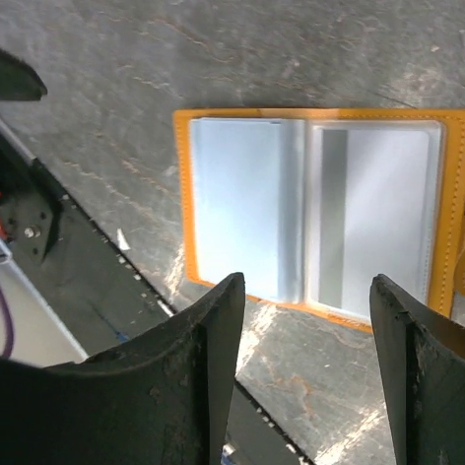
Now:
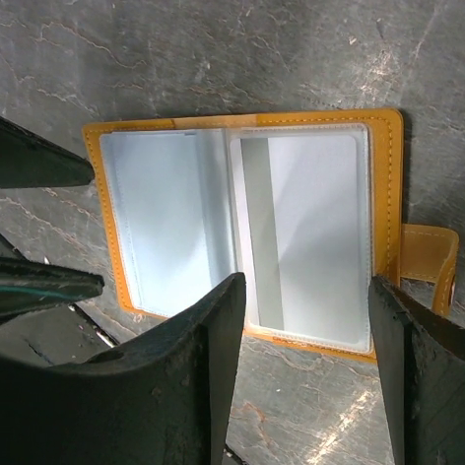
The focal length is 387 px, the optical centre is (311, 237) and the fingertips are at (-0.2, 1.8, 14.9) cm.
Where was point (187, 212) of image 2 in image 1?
[262, 193]
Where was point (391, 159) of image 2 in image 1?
[461, 155]
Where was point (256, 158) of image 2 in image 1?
[335, 147]
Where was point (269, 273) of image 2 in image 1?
[333, 253]
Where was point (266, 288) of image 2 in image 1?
[329, 267]
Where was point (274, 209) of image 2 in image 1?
[345, 194]
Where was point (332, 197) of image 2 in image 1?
[401, 187]
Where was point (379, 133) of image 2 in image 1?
[453, 131]
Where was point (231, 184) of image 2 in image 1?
[307, 170]
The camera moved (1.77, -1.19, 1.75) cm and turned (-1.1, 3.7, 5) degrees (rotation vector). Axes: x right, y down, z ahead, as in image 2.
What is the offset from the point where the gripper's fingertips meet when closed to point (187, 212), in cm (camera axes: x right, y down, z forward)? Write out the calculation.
Same point in image 1: (262, 193)
Lens distortion: small
Without the rotation = (262, 193) rotated by (1.1, -3.7, -5) degrees = (232, 191)
Shift in x = 232 - 187 = 45 px
Pixels from centre = 232 - 311 = -79 px
Depth = (focal length · move right - pixels from centre · move ahead) / shift = (387 · 1.77 - (-79) · 1.75) / 45 = (684.99 - (-138.25)) / 45 = 823.24 / 45 = 18.3 cm
Right of the camera = (x - centre x) · depth / focal length = (187 - 311) · 18.3 / 387 = -5.9 cm
Down from the camera = (y - centre y) · depth / focal length = (212 - 237) · 18.3 / 387 = -1.2 cm
From the fingertips = (right, down, depth) - fingertips = (-5.9, -1.2, 18.3) - (-0.2, 1.8, 14.9) = (-5.7, -3.0, 3.4) cm
Is that point where the fingertips would close? no
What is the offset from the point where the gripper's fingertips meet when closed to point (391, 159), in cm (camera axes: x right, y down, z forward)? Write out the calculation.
Same point in image 1: (461, 155)
Lens distortion: small
Without the rotation = (461, 155) rotated by (1.1, -3.7, -5) degrees = (426, 138)
Shift in x = 426 - 391 = 35 px
Pixels from centre = 426 - 311 = 115 px
Depth = (focal length · move right - pixels from centre · move ahead) / shift = (387 · 1.77 - 115 · 1.75) / 35 = (684.99 - 201.25) / 35 = 483.74 / 35 = 13.8 cm
Right of the camera = (x - centre x) · depth / focal length = (391 - 311) · 13.8 / 387 = 2.9 cm
Down from the camera = (y - centre y) · depth / focal length = (159 - 237) · 13.8 / 387 = -2.8 cm
From the fingertips = (right, down, depth) - fingertips = (2.9, -2.8, 13.8) - (-0.2, 1.8, 14.9) = (3.1, -4.6, -1.1) cm
Is that point where the fingertips would close? no
